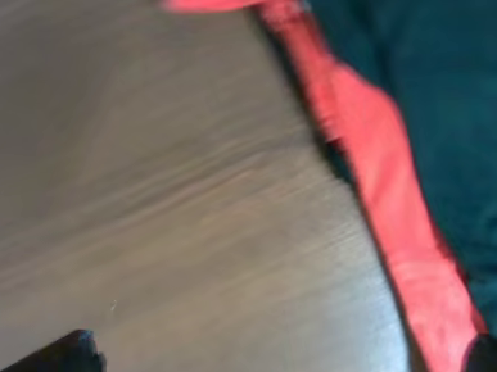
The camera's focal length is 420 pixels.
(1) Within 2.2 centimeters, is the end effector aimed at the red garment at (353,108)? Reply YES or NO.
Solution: NO
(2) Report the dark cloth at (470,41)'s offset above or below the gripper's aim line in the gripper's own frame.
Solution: The gripper should go 5.3 centimeters up.
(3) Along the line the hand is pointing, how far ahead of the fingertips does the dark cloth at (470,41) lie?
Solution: About 23.0 centimeters, forward only.
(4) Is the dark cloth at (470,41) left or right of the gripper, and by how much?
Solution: Just about 12.8 centimeters to the right.
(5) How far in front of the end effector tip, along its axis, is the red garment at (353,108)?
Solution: Looks like 20.9 centimeters.
